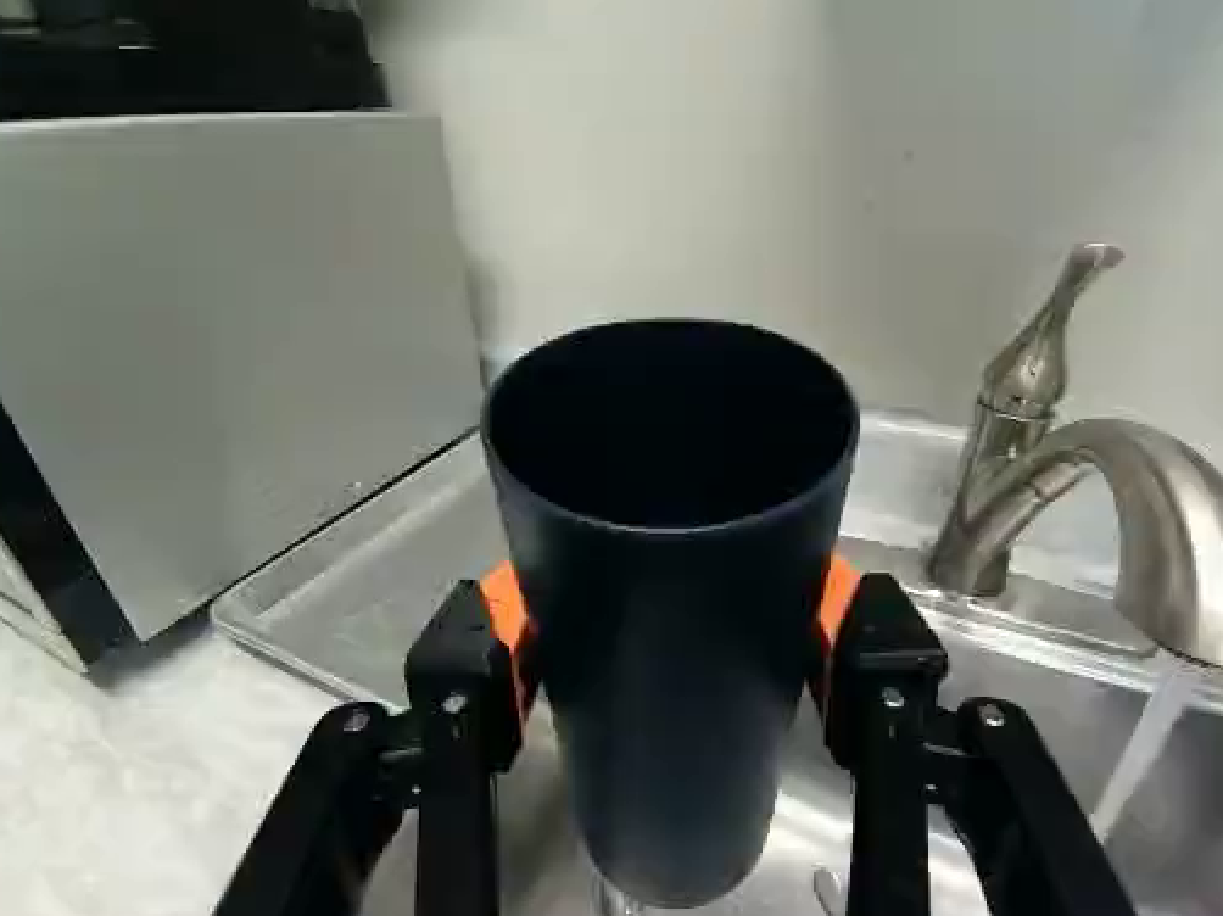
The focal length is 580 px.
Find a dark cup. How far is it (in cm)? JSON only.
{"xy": [671, 454], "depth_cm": 16.7}
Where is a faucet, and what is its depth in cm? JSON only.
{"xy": [1199, 581], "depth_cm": 19.4}
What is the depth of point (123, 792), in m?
0.31
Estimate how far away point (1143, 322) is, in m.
0.42
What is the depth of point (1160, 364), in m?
0.43
